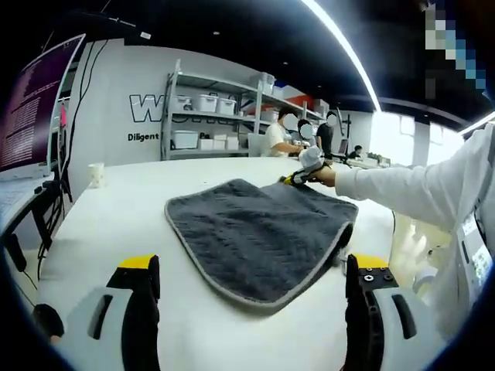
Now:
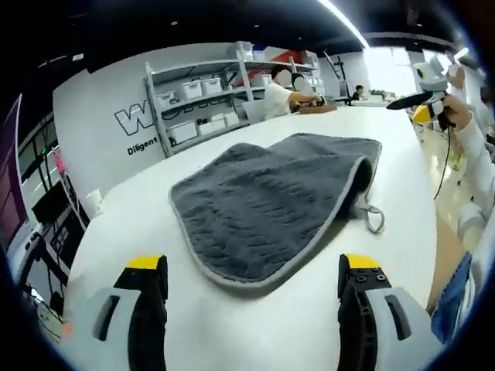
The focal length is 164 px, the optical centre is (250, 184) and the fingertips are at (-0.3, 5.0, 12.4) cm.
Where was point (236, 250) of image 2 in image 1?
[245, 278]
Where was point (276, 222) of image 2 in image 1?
[276, 260]
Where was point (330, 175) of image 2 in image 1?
[319, 230]
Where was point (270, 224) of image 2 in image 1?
[271, 260]
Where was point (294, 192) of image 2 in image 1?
[291, 239]
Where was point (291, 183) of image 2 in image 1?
[288, 231]
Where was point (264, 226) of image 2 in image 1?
[266, 261]
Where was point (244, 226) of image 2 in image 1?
[248, 258]
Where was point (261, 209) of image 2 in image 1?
[262, 247]
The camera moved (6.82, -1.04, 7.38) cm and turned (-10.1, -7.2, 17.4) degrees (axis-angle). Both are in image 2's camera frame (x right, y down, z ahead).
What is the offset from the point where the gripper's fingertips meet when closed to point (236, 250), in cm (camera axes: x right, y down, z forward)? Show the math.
Match in image 1: (245, 278)
Lens distortion: large, but it mostly cancels out here
With the camera's turn undone = (245, 278) rotated by (10.1, 7.2, -17.4) degrees = (287, 239)
Parallax in x = 287 - 236 = 51 px
Pixels from centre = 287 - 250 = 37 px
Depth = (focal length * move right - pixels from centre * move ahead) / parallax = (164 * 6.82 - 37 * 7.38) / 51 = (1118.48 - 273.06) / 51 = 845.42 / 51 = 16.6 cm
Right of the camera ~ -1.5 cm
Down from the camera ~ 7.1 cm
Offset = (right, down, depth) - fingertips = (-1.5, 7.1, 16.6) - (-0.3, 5.0, 12.4) = (-1.2, 2.1, 4.2) cm
If I closed now, would that point be between the fingertips? no
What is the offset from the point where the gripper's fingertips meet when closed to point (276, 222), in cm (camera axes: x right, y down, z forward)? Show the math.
Match in image 1: (276, 260)
Lens distortion: small
With the camera's turn undone = (276, 260) rotated by (10.1, 7.2, -17.4) degrees = (312, 216)
Parallax in x = 312 - 276 = 36 px
Pixels from centre = 312 - 250 = 62 px
Depth = (focal length * move right - pixels from centre * move ahead) / parallax = (164 * 6.82 - 62 * 7.38) / 36 = (1118.48 - 457.56) / 36 = 660.92 / 36 = 18.4 cm
Right of the camera ~ 3.0 cm
Down from the camera ~ 4.4 cm
Offset = (right, down, depth) - fingertips = (3.0, 4.4, 18.4) - (-0.3, 5.0, 12.4) = (3.3, -0.6, 6.0) cm
If I closed now, would that point be between the fingertips? no
